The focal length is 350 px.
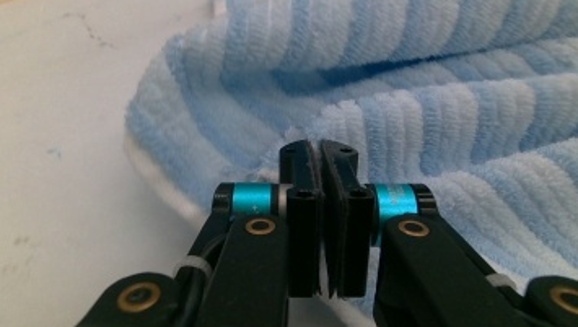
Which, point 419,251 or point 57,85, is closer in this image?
point 419,251

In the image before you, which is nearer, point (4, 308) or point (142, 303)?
point (142, 303)

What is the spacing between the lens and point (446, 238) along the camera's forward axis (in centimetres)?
6.8

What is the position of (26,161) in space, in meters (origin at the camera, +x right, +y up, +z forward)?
(-0.101, 0.001, 0.132)

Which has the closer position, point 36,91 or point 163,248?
point 163,248

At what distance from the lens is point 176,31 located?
172mm

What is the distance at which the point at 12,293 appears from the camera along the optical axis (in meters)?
0.11

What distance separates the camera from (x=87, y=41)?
16.9cm

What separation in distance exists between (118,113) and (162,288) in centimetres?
10.9

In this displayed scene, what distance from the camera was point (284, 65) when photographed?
0.12 meters

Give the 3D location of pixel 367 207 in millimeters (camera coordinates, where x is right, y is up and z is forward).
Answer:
(16, -9, 75)

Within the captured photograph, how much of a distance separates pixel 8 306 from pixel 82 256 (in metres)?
0.02

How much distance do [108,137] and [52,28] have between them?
85 mm

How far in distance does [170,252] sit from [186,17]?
0.12 meters

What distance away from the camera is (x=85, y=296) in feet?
0.35

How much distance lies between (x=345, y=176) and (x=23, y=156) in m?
0.13

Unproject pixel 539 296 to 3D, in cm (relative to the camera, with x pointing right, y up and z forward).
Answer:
(3.9, -2.1, 5.7)

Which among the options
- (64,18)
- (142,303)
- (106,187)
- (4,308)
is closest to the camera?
(142,303)

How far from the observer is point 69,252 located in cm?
11.3

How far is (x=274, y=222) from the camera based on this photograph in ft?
0.24

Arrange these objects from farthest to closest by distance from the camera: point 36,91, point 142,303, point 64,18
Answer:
point 64,18
point 36,91
point 142,303

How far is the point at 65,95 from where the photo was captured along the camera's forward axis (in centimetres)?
15.0

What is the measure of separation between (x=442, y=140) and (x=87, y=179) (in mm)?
123
